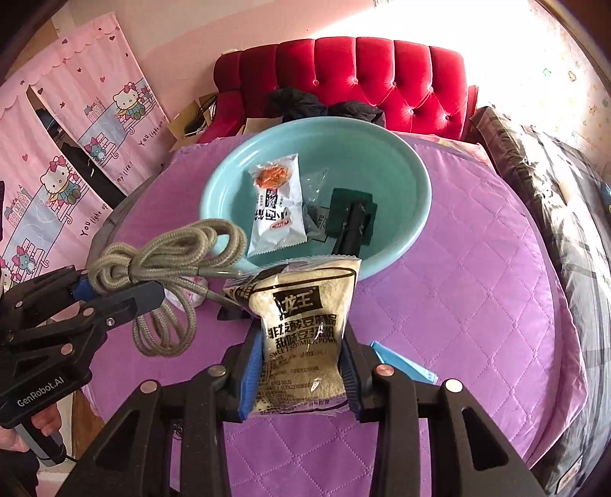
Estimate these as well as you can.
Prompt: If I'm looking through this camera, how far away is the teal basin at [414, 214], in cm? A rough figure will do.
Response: The distance between the lens and the teal basin at [414, 214] is 20 centimetres.

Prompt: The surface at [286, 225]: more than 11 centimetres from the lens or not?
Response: Yes.

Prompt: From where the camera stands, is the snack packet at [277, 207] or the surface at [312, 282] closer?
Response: Of the snack packet at [277, 207] and the surface at [312, 282], the one in front from the camera's view is the surface at [312, 282].

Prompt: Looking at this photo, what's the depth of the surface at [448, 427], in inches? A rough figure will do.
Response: In camera coordinates, the surface at [448, 427] has a depth of 2 inches.

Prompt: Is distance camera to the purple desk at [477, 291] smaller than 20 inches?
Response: Yes.

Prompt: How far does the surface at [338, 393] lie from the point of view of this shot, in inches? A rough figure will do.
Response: Along the camera's viewing axis, the surface at [338, 393] is 4 inches out.

